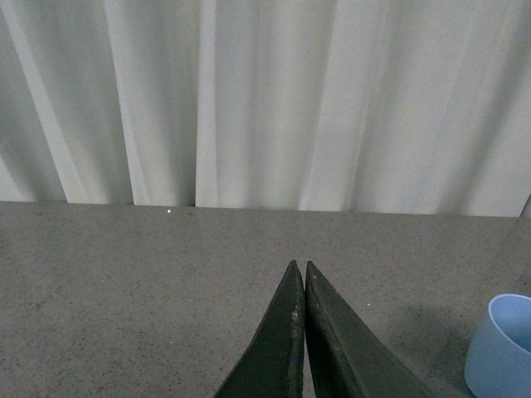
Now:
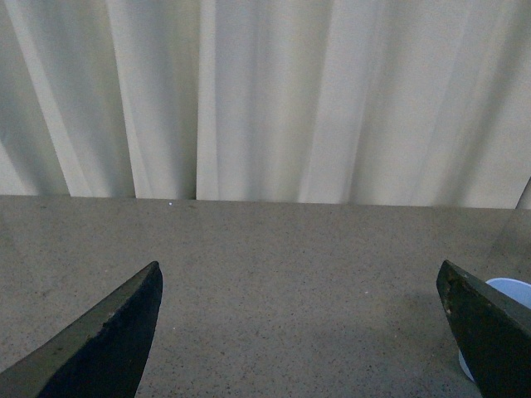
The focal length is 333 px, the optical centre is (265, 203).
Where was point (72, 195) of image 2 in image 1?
[69, 201]
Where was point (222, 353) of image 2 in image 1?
[221, 369]
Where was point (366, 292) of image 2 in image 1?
[368, 304]
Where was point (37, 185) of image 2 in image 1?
[34, 191]
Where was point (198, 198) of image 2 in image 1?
[197, 205]
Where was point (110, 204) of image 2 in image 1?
[108, 211]
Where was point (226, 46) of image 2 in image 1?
[226, 52]
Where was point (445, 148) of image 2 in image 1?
[449, 156]
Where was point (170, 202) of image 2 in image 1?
[169, 209]
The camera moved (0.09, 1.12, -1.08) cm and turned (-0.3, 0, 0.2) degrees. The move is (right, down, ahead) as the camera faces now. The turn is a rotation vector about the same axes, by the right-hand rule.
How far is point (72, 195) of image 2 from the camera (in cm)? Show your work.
In image 1: (69, 201)
Lens distortion: small
Corrected for the turn = (69, 201) rotated by (0.3, 0, -0.2) degrees = (69, 200)
Parallax in y = 200 - 195 = 5 px, too small to triangulate
Estimated depth ≈ 67.6 cm
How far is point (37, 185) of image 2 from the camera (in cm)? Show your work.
In image 1: (34, 191)
Lens distortion: small
Corrected for the turn = (34, 191) rotated by (0.3, 0, -0.2) degrees = (34, 190)
Parallax in y = 190 - 185 = 5 px, too small to triangulate
Estimated depth ≈ 68.0 cm
